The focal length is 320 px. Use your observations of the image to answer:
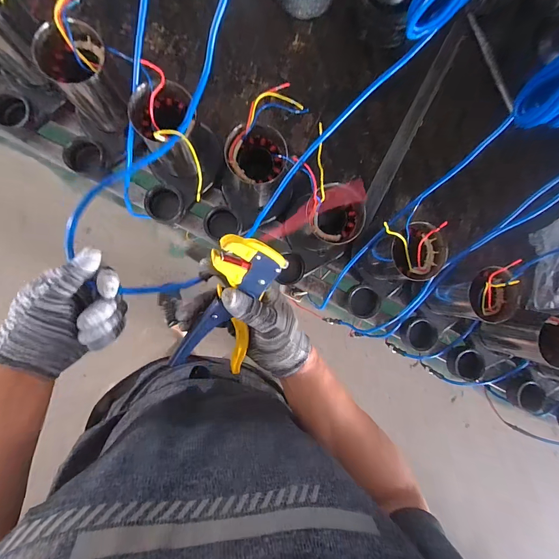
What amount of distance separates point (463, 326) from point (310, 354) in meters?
0.451

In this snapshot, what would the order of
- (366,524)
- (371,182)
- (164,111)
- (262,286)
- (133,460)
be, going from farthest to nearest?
1. (371,182)
2. (164,111)
3. (262,286)
4. (133,460)
5. (366,524)

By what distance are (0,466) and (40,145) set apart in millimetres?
553

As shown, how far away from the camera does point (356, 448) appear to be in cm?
38.0

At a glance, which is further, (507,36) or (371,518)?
(507,36)

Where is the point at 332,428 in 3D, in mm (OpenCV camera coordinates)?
(66, 180, 380)

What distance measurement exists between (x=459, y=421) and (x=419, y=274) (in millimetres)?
1454

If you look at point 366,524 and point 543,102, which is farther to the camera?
point 543,102

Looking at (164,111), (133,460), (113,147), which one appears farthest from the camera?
(113,147)

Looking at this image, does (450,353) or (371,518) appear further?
(450,353)

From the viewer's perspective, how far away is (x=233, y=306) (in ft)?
1.019

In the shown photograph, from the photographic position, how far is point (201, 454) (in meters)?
0.287

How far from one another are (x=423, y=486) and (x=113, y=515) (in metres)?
1.671

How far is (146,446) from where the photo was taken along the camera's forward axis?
0.287 meters

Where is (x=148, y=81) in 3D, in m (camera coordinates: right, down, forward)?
(-0.184, -0.282, 0.458)

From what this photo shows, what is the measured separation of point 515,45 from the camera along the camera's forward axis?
688 millimetres

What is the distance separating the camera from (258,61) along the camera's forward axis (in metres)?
0.631

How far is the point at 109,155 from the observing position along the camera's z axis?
0.583m

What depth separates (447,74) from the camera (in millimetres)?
652

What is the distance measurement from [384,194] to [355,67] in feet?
0.879

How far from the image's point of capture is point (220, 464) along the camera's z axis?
27.7 cm

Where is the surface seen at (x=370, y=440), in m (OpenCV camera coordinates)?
(0.115, 0.201, 0.389)

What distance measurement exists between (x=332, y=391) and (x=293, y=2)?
729 mm
